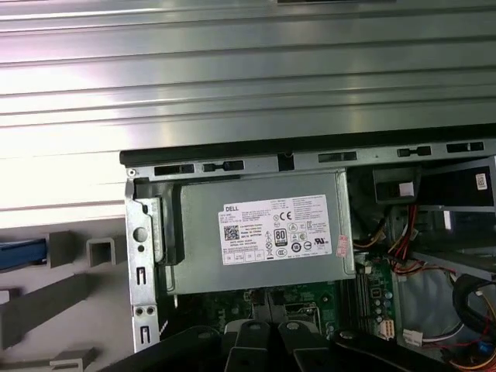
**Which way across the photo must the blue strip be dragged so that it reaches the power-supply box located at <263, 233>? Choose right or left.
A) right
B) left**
A

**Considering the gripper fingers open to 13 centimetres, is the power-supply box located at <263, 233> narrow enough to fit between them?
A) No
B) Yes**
B

